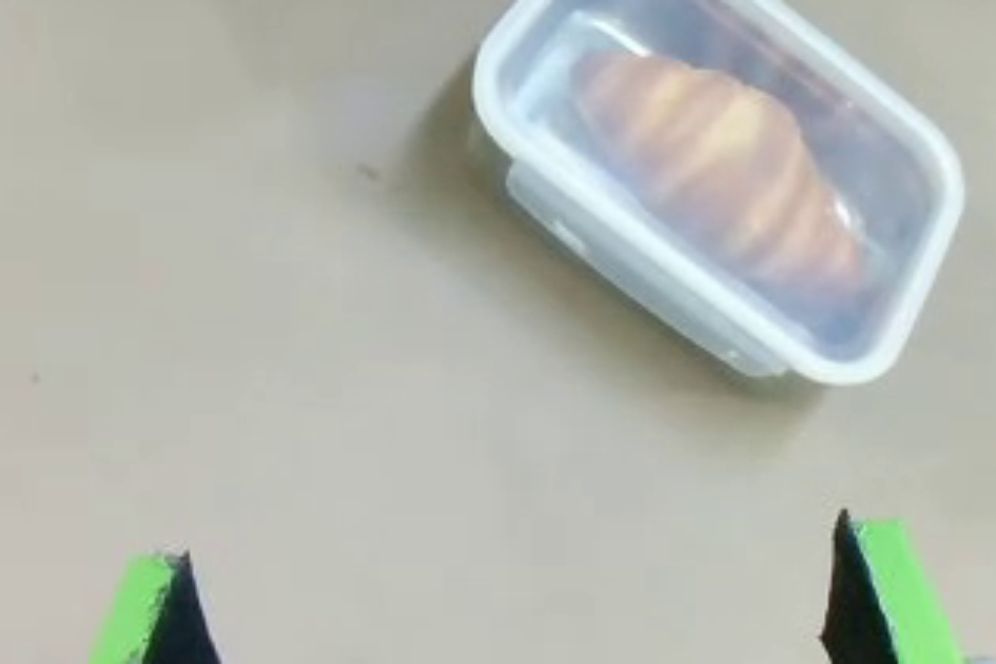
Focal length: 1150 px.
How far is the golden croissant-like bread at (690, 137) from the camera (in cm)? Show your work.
True size ≈ 14.0 cm
Edge pixels: (582, 56), (858, 263)
Size in pixels = √((858 - 582)² + (263 - 56)²) = 345 px
Distance = focal length × true size / size in pixels = 1150 × 14.0 / 345 = 46.7 cm
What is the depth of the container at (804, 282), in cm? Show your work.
True size ≈ 19.1 cm
Edge pixels: (517, 2), (916, 313)
Size in pixels = √((916 - 517)² + (313 - 2)²) = 506 px
Distance = focal length × true size / size in pixels = 1150 × 19.1 / 506 = 43.4 cm
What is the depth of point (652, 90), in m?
0.45
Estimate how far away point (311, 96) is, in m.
0.44
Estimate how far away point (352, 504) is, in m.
0.39
